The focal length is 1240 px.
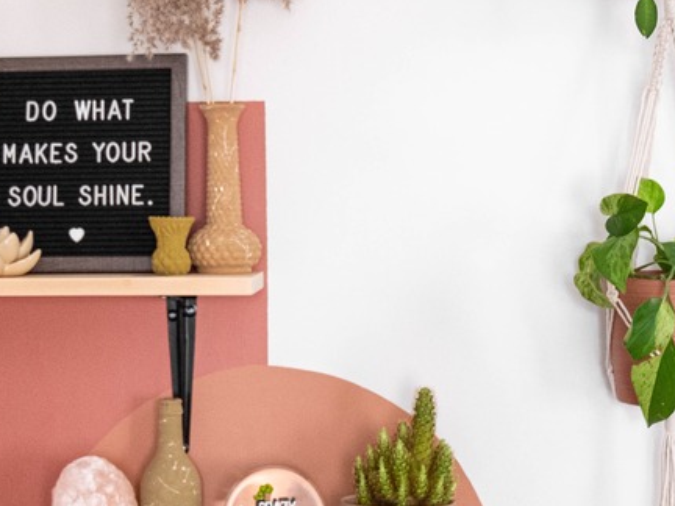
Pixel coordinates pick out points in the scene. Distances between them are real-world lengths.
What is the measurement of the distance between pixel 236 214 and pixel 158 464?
386 millimetres

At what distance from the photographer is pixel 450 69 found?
1867 millimetres

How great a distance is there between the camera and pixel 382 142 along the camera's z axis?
1.88 meters

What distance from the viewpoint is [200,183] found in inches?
74.2

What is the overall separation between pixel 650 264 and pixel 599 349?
16 cm

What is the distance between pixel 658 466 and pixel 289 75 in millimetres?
804

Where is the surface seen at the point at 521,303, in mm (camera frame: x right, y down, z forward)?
(275, 76, 1875)

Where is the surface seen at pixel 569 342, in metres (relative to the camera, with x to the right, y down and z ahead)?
(0.35, 0.13, 1.87)

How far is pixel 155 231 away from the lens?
1776 mm

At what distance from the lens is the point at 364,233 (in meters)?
1.88

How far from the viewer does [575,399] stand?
187cm

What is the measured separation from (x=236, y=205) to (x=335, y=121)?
0.67 ft

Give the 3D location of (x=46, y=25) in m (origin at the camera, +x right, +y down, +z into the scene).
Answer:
(-0.45, -0.35, 1.90)

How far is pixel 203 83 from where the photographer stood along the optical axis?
1.87 m

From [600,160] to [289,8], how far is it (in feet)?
1.70

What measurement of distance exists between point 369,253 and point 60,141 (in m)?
0.50

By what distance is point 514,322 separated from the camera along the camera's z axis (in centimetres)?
188

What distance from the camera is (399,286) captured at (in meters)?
1.88
